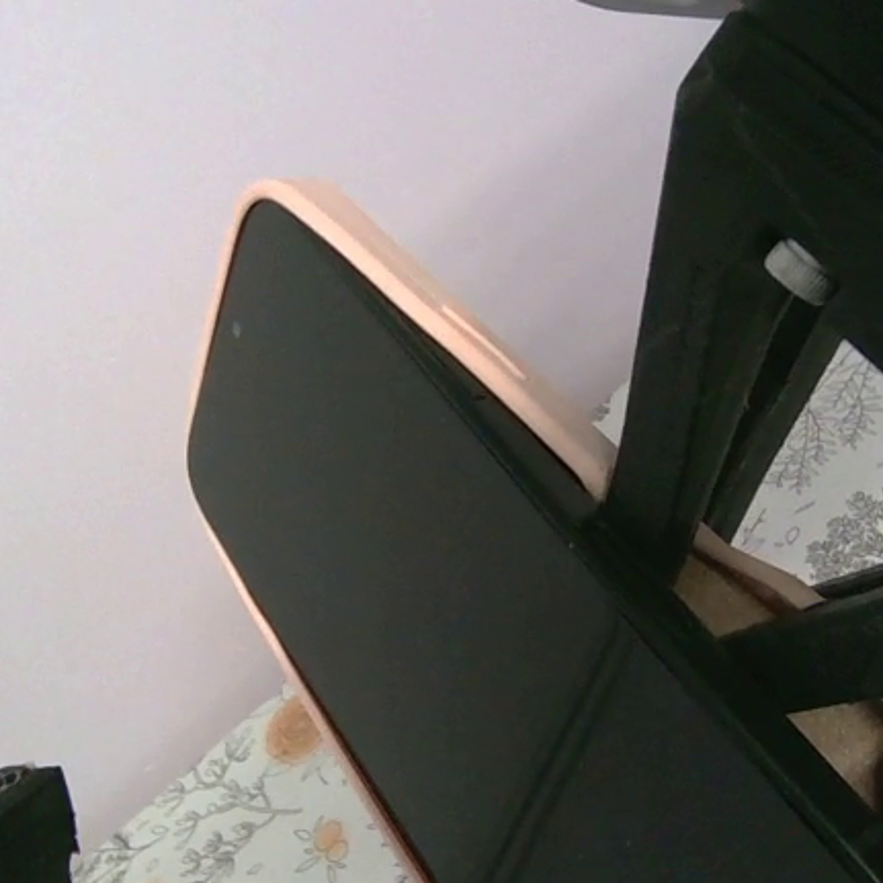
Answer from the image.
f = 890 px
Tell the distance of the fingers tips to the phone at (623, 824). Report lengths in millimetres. 23 millimetres.
